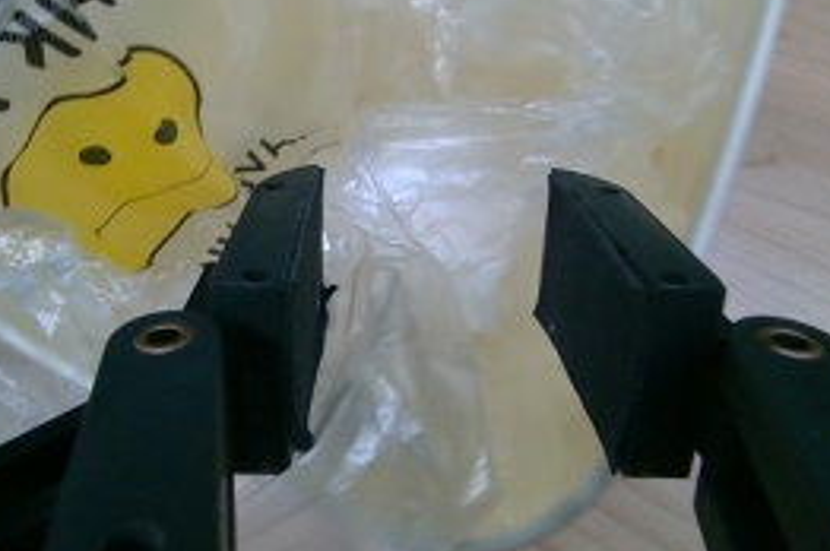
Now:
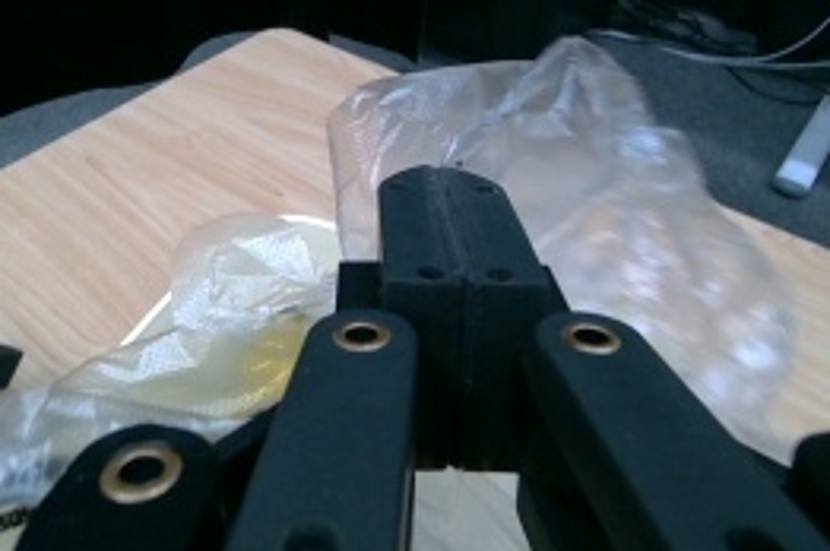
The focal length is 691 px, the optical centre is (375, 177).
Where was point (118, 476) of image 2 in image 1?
on the gripper
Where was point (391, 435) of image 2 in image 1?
on the gripper
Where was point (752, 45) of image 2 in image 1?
out of view
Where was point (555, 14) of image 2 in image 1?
out of view
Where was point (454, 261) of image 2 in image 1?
on the gripper
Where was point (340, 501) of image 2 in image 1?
on the gripper
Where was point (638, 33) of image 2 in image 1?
out of view
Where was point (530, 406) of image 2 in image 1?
on the gripper
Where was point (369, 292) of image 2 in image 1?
on the gripper
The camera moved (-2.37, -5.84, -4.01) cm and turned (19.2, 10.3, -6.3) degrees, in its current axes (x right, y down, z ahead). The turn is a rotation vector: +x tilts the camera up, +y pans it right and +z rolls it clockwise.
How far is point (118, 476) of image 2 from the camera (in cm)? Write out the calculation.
In image 1: it moves with the camera, so can't triangulate
Depth ≈ 5.4 cm
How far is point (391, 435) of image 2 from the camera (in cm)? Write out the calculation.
In image 1: it moves with the camera, so can't triangulate
Depth ≈ 5.6 cm
